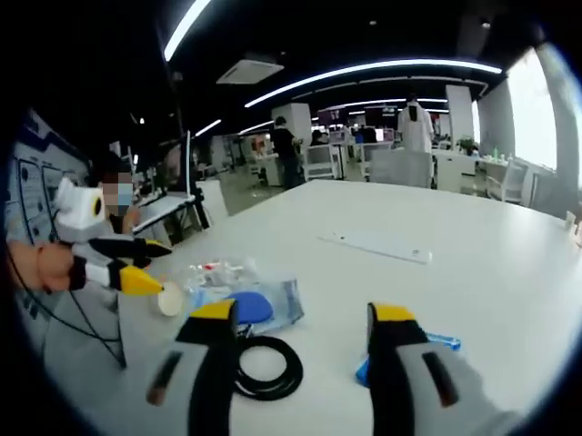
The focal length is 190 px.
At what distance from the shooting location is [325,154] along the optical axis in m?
2.765

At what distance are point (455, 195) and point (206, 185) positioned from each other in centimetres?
219.3

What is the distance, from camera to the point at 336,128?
11.028 feet

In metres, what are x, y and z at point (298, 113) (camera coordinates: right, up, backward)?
(-0.011, 3.392, -5.329)

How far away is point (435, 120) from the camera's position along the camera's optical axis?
3.914 m

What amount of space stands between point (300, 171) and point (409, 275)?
3585 millimetres

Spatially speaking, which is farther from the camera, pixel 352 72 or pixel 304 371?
pixel 352 72

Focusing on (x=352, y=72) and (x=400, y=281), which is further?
(x=352, y=72)

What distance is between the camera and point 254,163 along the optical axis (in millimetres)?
5106

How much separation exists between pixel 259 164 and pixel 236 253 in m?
4.532

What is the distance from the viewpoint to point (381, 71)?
316.2 centimetres

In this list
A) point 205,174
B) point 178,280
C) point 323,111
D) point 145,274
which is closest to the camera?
point 145,274

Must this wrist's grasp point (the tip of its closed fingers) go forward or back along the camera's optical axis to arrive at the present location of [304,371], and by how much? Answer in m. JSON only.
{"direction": "forward", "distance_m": 0.067}

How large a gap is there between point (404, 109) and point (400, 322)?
2.686 meters

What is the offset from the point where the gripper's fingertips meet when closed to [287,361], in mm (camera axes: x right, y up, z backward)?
(-27, -139, -82)

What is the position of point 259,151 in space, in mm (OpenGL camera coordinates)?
(-1172, 2068, -5330)

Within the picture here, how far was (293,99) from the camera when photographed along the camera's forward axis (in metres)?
5.182

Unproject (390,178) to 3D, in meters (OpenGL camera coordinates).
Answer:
(0.620, 0.287, -1.167)

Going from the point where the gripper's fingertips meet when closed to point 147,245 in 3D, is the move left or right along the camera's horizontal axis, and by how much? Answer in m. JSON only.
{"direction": "left", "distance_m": 0.238}

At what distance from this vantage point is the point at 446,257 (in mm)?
336

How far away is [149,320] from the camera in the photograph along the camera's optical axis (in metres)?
0.278

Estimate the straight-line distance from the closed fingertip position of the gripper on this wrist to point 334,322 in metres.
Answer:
0.182

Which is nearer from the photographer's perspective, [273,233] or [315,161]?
[273,233]

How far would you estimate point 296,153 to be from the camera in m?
3.567

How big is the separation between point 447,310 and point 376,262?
0.191 m

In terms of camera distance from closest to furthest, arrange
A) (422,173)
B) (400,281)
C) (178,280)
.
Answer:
(400,281) < (178,280) < (422,173)

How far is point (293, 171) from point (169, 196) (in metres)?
3.160
